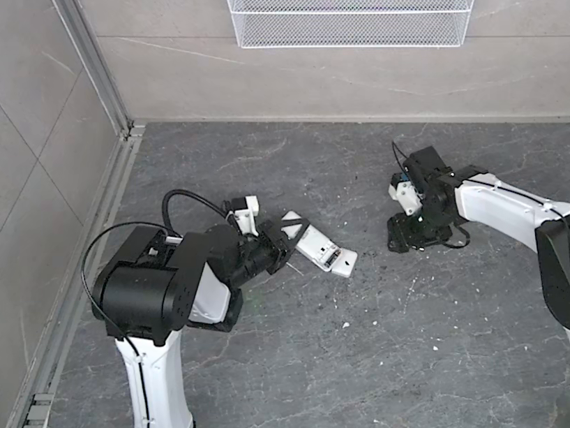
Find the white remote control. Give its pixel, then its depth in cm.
(315, 244), 94.1 cm
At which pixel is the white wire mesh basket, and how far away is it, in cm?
(429, 5), 89.9 cm
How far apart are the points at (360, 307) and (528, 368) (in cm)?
30.4
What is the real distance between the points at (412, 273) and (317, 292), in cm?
18.6
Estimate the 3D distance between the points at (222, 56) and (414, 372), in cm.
75.4
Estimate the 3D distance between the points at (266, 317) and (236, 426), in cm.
18.4
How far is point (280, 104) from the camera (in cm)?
123.6
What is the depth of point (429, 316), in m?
0.928
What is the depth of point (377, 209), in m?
1.073
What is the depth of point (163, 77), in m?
1.156
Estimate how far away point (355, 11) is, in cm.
90.0
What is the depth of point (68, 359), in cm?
87.3
